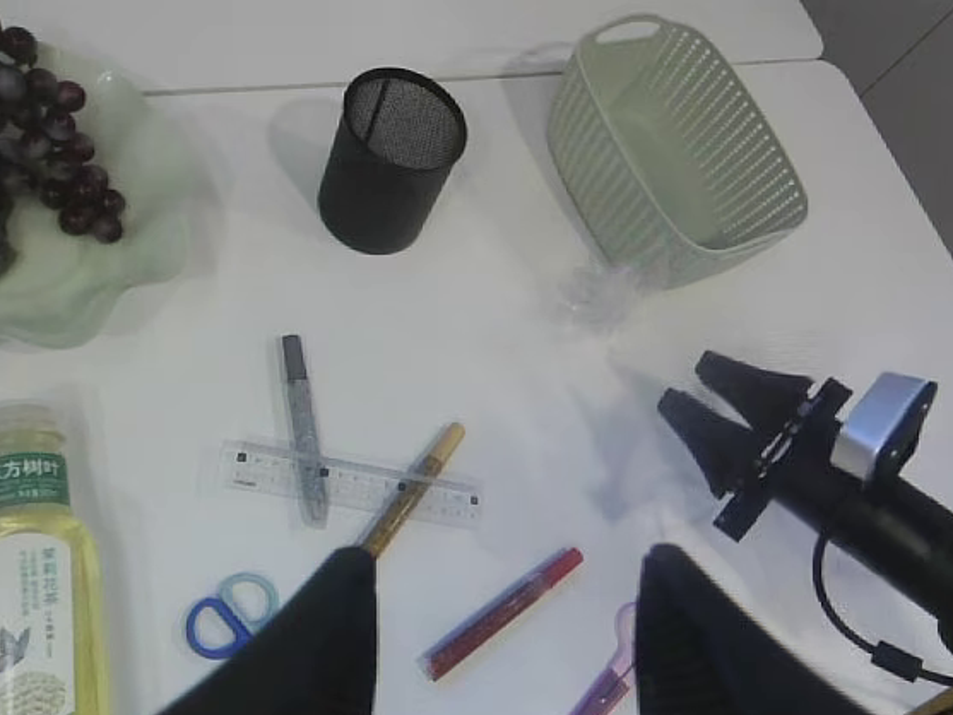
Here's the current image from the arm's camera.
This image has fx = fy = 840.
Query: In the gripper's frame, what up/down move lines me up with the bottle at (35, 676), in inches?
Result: 7.6 inches down
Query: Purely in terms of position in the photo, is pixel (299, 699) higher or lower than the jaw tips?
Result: lower
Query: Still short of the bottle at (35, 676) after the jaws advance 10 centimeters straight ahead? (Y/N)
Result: Y
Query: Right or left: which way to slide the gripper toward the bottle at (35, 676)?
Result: left
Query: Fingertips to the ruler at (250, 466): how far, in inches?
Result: 16.6 inches
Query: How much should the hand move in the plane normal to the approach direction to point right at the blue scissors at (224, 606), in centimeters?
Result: 15.8 centimeters left, then 22.1 centimeters down
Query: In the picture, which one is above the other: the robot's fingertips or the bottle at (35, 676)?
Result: the robot's fingertips
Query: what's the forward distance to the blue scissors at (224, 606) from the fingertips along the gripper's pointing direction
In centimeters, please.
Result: 30.3 centimeters
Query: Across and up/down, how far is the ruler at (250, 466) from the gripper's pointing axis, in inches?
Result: 6.0 inches left, then 6.3 inches down
